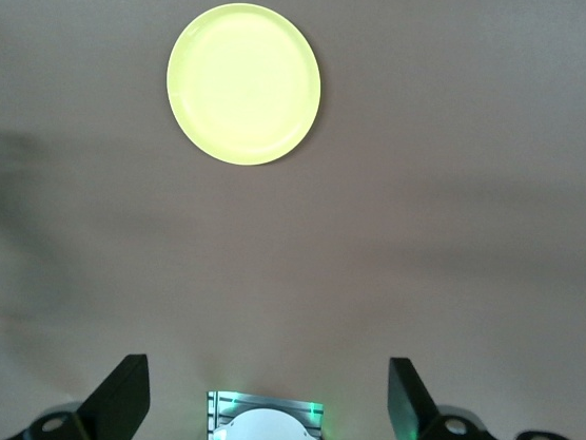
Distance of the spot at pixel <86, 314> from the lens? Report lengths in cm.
64 centimeters

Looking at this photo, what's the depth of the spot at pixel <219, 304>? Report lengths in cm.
61 centimeters

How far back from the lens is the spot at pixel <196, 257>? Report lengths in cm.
59 centimeters

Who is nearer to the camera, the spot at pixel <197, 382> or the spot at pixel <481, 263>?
The spot at pixel <481, 263>

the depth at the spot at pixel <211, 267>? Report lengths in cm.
59 centimeters

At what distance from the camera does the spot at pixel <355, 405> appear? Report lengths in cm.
66 centimeters

